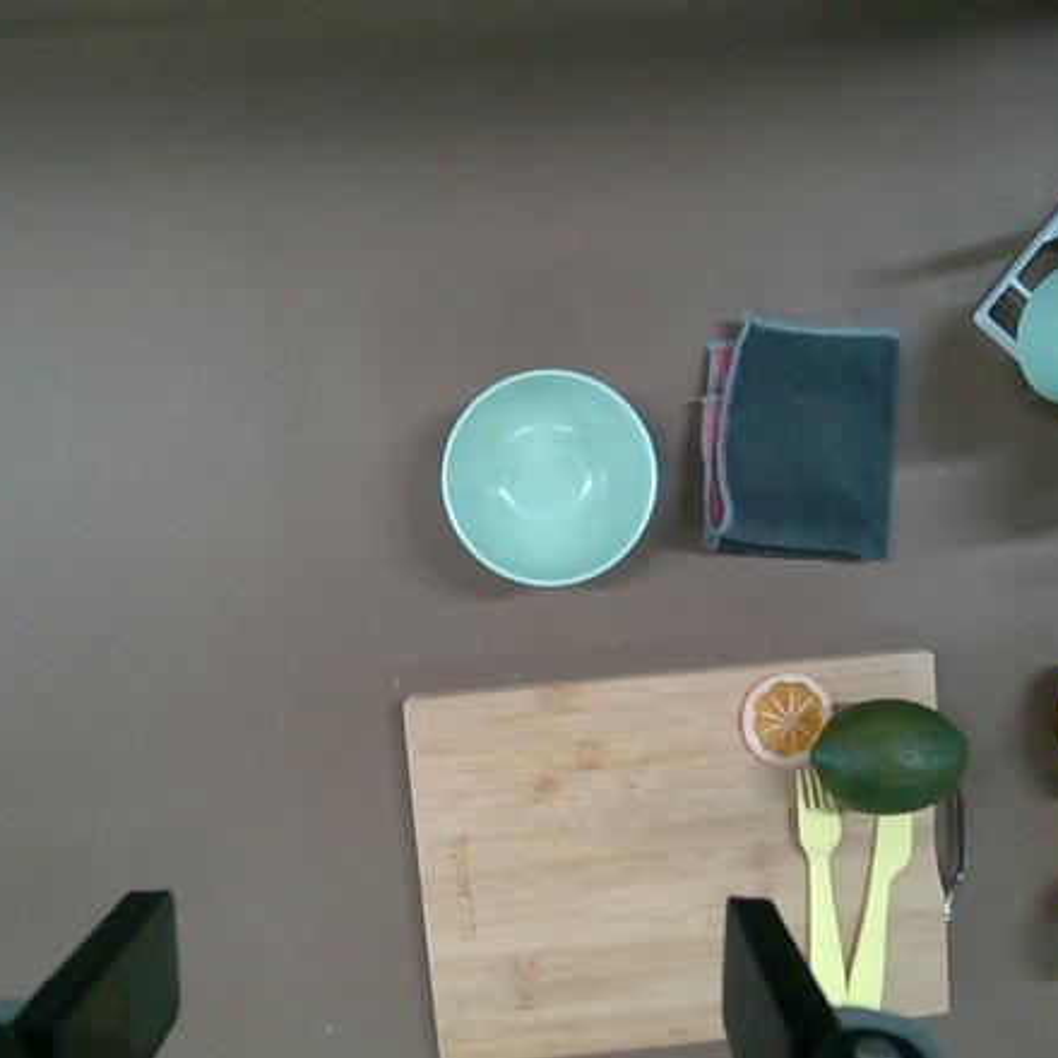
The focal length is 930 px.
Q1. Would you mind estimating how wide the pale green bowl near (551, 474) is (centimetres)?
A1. 12.2

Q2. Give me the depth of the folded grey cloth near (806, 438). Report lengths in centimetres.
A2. 55.8

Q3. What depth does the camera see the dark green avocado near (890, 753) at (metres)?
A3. 0.520

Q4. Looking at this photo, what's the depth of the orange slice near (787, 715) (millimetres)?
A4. 572

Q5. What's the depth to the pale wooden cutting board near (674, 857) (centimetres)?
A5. 58.0

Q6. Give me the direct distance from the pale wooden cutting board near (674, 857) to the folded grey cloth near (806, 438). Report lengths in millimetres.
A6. 270

